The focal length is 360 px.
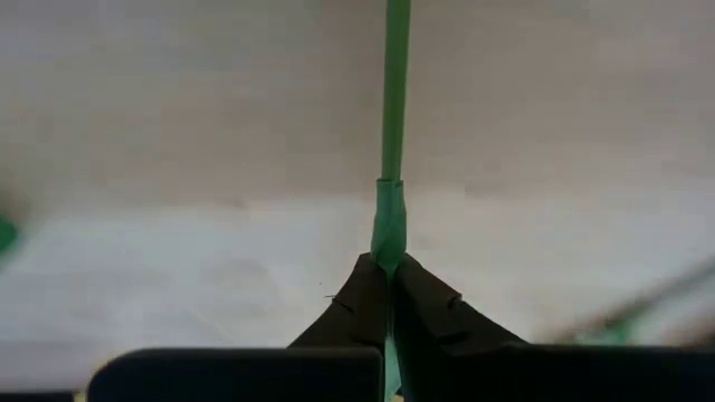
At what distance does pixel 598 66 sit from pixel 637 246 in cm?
11.5

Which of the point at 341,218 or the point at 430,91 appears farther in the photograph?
the point at 341,218

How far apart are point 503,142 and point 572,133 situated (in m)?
0.023

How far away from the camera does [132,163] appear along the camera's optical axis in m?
0.135

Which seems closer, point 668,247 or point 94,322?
point 668,247

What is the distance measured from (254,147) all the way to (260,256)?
7.5cm

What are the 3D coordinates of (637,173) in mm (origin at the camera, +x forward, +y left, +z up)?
(136, -105, 12)

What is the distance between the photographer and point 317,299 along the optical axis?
8.91 inches

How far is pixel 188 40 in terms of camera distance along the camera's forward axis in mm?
98

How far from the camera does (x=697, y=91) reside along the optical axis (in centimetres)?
10.8

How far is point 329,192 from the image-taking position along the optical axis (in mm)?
147

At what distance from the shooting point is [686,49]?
9.8 cm

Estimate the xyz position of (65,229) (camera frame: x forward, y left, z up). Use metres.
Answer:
(0.170, 0.140, -0.012)

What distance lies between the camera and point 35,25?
9.6cm

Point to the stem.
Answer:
(391,168)

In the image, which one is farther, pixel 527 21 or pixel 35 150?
pixel 35 150

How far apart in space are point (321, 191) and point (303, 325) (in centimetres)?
14.9

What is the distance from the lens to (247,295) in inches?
8.73
